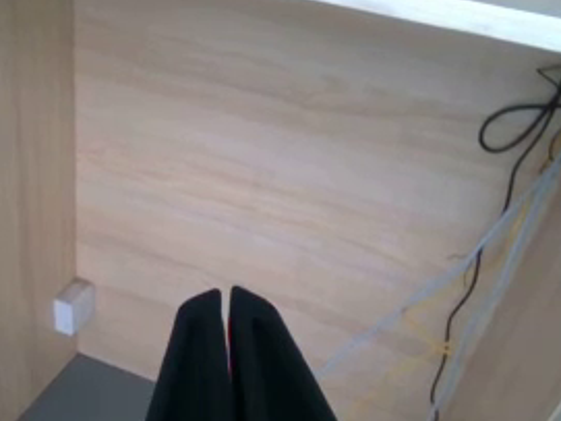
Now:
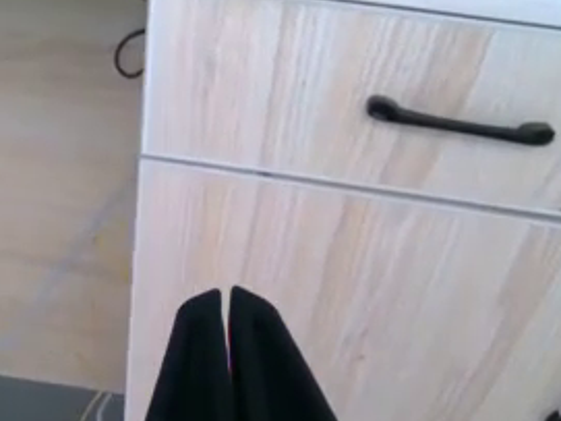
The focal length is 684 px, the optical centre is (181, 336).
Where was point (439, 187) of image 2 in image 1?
out of view
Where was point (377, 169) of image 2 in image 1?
out of view
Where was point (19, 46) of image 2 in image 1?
[379, 105]
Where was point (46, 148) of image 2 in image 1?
[371, 206]
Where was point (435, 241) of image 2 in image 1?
out of view
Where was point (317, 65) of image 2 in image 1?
out of view
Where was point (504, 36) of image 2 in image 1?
out of view
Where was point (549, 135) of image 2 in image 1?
out of view
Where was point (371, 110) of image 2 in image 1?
out of view
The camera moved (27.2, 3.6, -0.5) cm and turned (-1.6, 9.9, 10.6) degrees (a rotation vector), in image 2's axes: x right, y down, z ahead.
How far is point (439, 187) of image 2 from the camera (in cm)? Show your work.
Same point in image 1: out of view, so can't triangulate
Depth by eye ≈ 49.5 cm
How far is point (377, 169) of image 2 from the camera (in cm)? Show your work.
Same point in image 1: out of view, so can't triangulate
Depth by eye ≈ 49.1 cm
